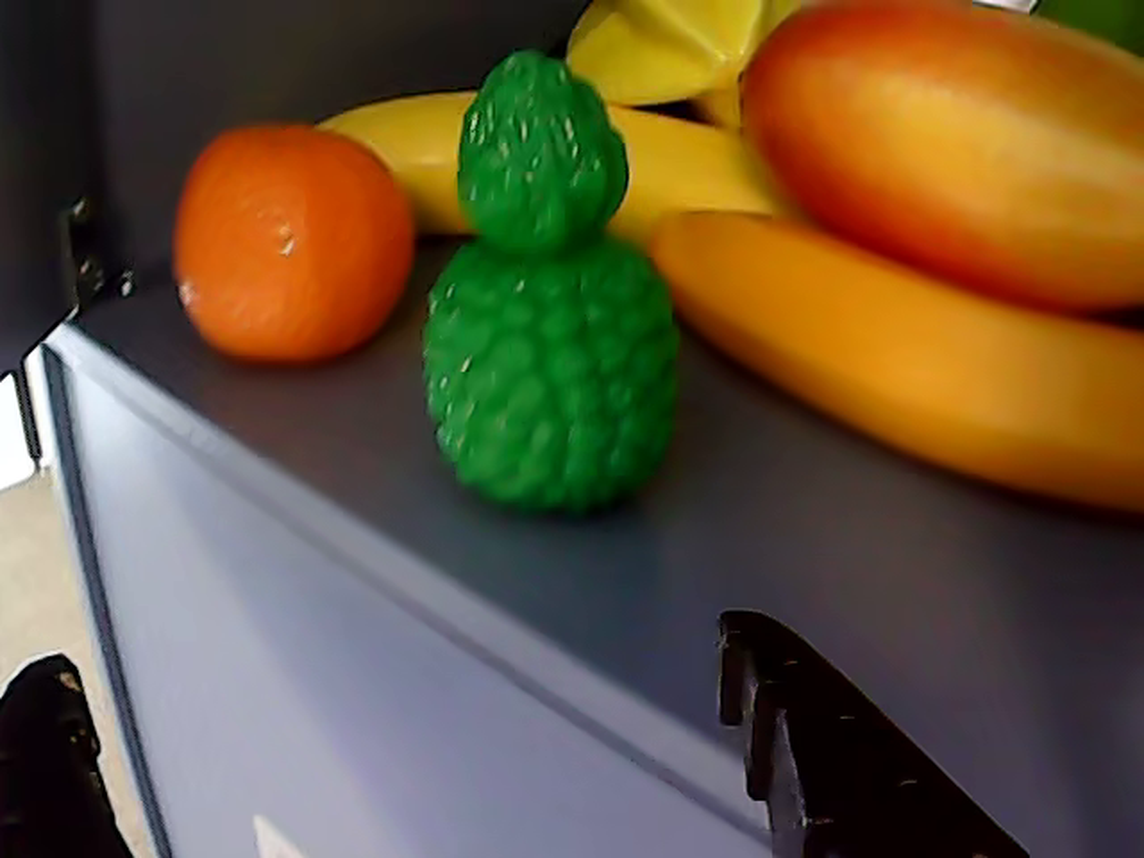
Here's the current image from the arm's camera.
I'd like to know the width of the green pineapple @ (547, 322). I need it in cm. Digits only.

3.5

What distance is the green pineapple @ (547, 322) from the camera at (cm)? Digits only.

16.9

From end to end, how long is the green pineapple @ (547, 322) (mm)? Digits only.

69

